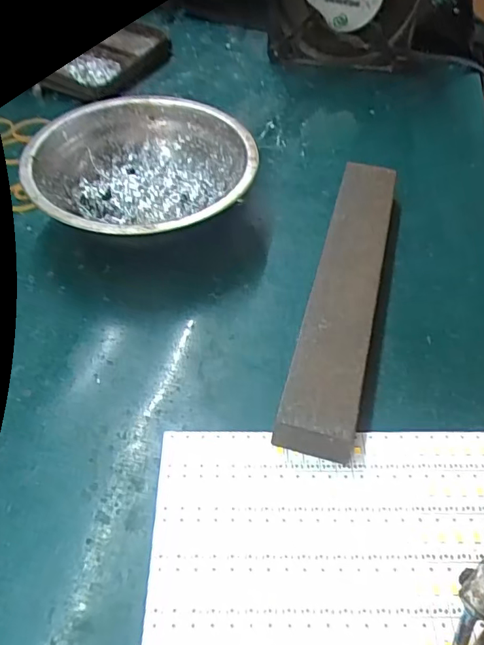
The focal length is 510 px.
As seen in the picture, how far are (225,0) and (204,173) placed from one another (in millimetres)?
301

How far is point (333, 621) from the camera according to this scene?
174mm

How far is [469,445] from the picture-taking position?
21.7 centimetres

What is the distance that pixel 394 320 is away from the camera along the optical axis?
26.3 centimetres

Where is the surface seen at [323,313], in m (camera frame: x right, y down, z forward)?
(0.038, -0.004, 0.239)

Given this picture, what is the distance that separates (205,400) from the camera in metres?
0.231

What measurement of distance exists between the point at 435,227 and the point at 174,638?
0.257 metres

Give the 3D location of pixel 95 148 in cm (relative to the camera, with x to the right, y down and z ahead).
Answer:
(-9.3, -11.0, 32.4)

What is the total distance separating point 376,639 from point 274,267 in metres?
0.181

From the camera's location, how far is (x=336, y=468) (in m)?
0.209

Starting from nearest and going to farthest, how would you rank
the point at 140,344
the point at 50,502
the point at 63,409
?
the point at 50,502 → the point at 63,409 → the point at 140,344

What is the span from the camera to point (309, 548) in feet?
0.621

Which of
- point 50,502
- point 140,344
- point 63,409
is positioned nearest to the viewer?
point 50,502

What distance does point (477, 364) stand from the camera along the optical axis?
24.6 cm

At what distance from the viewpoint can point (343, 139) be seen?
14.56 inches

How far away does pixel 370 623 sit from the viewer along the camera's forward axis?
0.571 feet

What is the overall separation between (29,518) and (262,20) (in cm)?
50.3

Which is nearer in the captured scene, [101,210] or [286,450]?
[286,450]

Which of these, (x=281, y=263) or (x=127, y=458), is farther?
(x=281, y=263)

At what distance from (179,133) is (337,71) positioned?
0.612ft

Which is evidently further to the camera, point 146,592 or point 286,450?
point 286,450

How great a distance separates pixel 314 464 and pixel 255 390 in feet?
0.142

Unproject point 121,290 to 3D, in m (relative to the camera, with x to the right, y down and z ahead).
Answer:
(-0.064, -0.017, 0.273)
